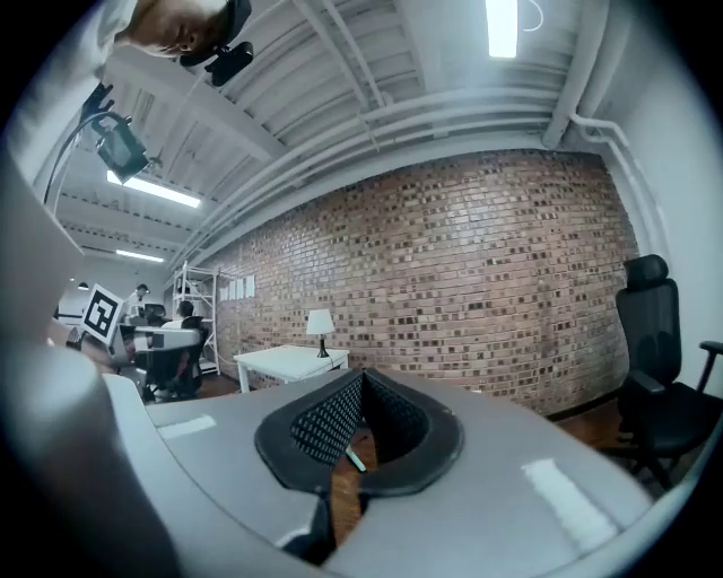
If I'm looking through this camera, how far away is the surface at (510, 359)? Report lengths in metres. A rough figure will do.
Close to 0.95 metres.
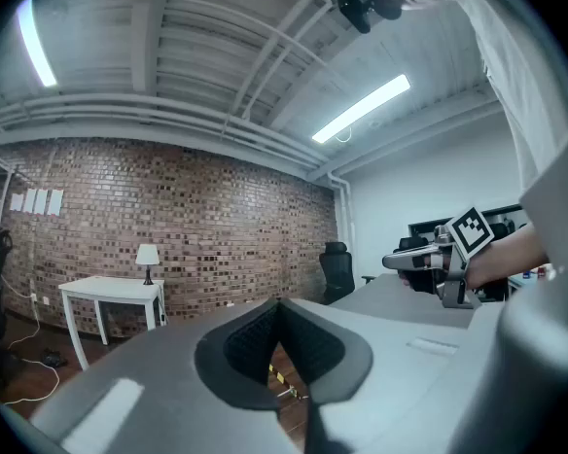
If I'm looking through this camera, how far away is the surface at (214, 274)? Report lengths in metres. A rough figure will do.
Close to 1.56 metres.
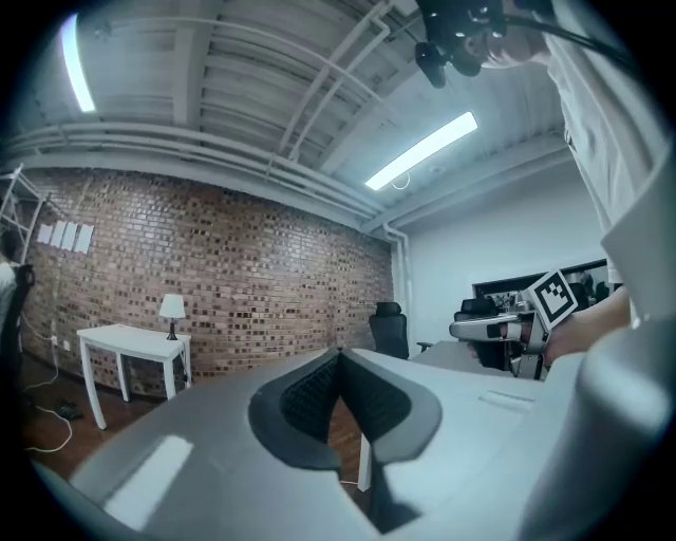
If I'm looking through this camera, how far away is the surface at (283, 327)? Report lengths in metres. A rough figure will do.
Close to 1.68 metres.
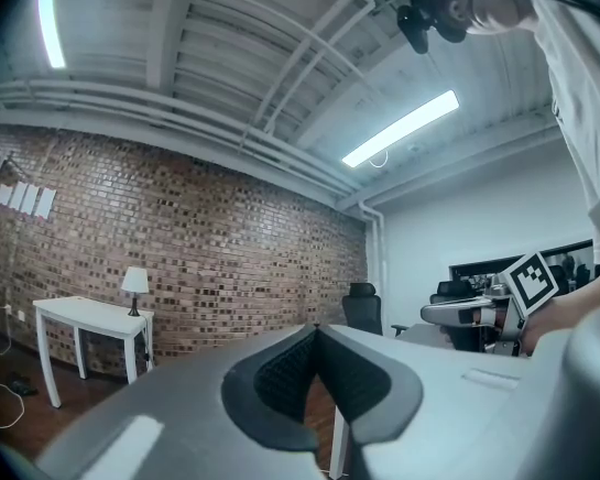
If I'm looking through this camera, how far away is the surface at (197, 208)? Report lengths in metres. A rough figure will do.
Close to 1.57 metres.
